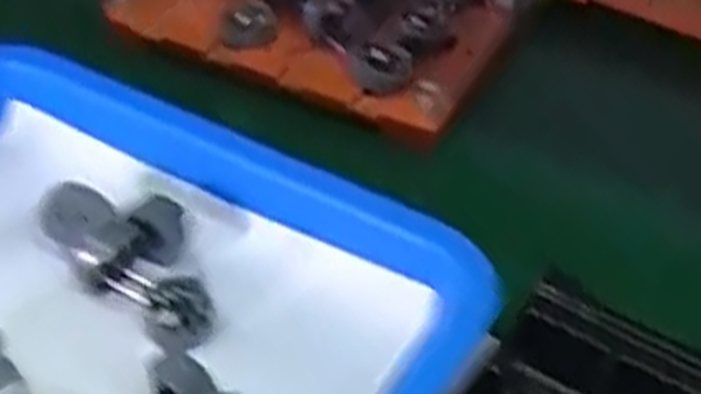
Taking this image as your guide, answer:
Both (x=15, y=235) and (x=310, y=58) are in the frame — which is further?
(x=310, y=58)

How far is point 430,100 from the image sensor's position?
584mm

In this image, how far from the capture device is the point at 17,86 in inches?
20.89

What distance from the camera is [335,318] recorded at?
18.43 inches

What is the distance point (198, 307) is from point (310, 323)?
44 mm

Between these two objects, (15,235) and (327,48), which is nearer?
(15,235)

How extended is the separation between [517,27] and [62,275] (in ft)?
1.02

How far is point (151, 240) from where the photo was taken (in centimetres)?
47.3

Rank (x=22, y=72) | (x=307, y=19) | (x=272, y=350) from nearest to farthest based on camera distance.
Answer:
(x=272, y=350) → (x=22, y=72) → (x=307, y=19)

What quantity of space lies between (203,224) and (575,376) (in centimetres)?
15.7

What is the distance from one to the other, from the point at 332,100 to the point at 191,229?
15.2 centimetres

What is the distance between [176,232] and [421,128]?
14.8 cm

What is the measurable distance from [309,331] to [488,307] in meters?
0.07

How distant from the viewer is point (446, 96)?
0.59 metres

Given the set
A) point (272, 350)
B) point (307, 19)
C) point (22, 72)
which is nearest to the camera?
point (272, 350)

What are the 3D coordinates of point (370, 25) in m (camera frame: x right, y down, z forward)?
(0.011, -0.093, 0.657)

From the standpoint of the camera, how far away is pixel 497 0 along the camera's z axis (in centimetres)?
66.9

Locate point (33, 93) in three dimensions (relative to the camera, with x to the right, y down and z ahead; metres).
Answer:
(-0.140, -0.046, 0.536)

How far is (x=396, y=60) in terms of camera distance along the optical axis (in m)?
0.58

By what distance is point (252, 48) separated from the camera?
24.07 inches

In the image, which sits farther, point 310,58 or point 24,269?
point 310,58

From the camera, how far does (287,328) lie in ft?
1.53

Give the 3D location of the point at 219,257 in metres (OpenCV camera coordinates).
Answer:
(-0.052, 0.024, 0.479)
